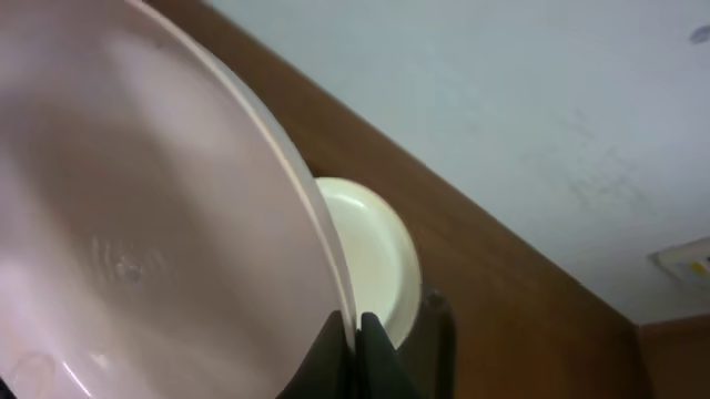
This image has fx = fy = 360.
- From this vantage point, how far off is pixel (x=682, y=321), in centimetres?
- Roughly 71.1 centimetres.
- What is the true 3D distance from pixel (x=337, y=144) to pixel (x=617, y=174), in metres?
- Best guess: 0.397 metres.
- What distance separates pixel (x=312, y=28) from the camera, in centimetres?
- Its depth is about 45.8 centimetres.
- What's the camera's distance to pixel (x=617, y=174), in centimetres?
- Around 50.5 centimetres.
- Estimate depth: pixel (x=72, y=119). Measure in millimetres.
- 118 millimetres from the camera.
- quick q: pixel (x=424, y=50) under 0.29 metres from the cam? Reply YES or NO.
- NO
